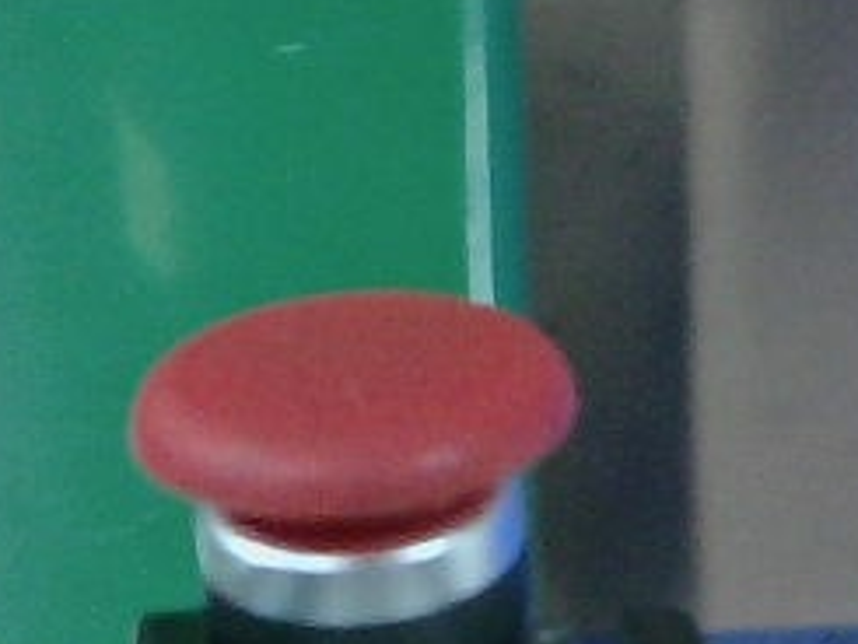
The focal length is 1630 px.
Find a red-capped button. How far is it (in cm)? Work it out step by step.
Location: (337, 421)
Edge pixels: (134, 420), (572, 420)
Span in pixels = 572 - 134 = 438 px
Real span: about 4.1 cm
Depth = focal length * real span / span in pixels = 1630 * 4.1 / 438 = 15.3 cm
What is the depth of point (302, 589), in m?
0.143
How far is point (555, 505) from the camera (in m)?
0.319
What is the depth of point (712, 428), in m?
0.316
